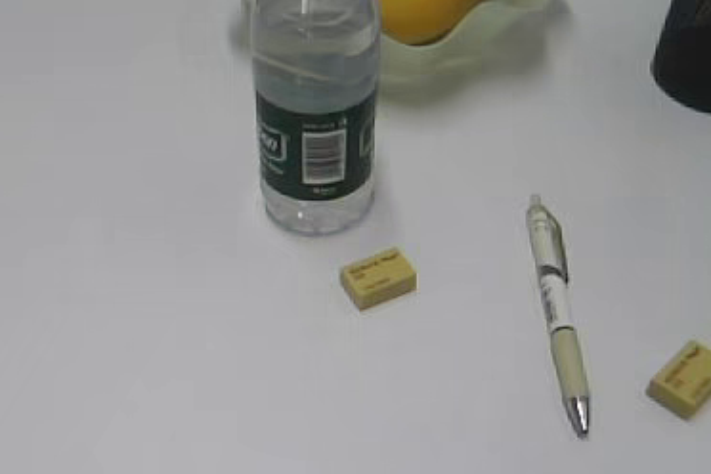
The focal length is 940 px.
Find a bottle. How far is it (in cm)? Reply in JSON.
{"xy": [318, 10], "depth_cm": 39.8}
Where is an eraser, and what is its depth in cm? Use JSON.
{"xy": [690, 377], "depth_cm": 41.0}
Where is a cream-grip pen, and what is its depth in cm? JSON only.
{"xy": [541, 224], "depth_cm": 47.4}
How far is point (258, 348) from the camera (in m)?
0.44
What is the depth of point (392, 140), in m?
0.53
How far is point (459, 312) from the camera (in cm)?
45.0
